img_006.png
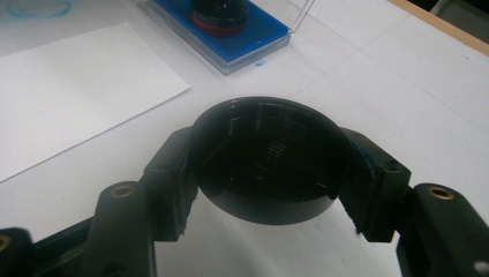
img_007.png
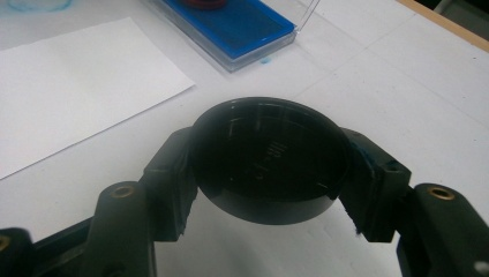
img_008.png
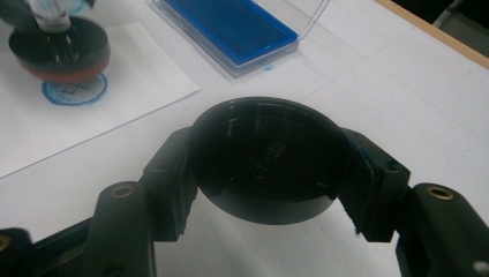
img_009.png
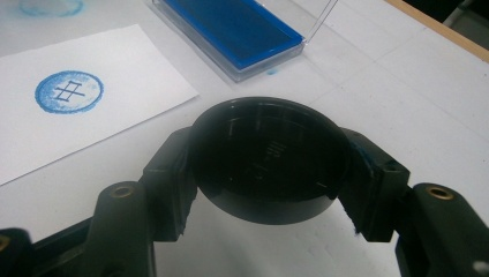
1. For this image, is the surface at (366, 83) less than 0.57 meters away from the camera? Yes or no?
yes
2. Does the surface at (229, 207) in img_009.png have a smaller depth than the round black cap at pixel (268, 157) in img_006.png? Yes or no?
yes
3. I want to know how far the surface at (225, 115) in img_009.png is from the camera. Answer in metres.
0.105 meters
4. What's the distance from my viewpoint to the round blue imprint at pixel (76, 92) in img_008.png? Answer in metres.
0.178 meters
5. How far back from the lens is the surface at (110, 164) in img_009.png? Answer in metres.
0.150 meters
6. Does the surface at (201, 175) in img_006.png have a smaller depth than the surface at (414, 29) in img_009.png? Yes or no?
yes
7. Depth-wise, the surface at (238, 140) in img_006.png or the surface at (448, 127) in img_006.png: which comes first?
the surface at (238, 140) in img_006.png
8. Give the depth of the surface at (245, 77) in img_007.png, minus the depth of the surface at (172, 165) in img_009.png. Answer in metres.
0.140 meters
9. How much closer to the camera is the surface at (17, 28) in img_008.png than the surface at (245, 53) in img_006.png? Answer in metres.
0.077 meters
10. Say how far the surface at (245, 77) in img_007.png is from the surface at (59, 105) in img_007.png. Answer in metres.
0.135 meters
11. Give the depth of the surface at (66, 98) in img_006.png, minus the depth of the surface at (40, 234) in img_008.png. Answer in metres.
0.051 meters
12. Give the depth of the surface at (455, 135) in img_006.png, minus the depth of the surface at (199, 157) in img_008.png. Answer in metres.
0.128 meters
